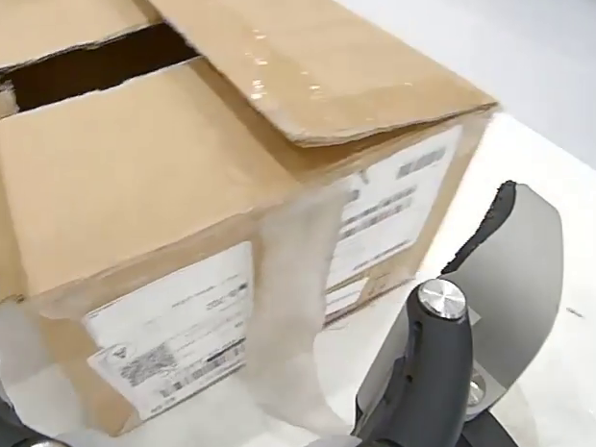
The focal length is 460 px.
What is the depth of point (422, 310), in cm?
7.9
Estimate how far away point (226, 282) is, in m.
0.206
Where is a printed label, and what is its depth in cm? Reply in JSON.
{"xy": [337, 300], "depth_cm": 29.6}
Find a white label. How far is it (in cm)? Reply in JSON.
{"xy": [175, 335], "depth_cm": 21.7}
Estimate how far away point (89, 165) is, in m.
0.200
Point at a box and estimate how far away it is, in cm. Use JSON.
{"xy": [175, 148], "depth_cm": 20.5}
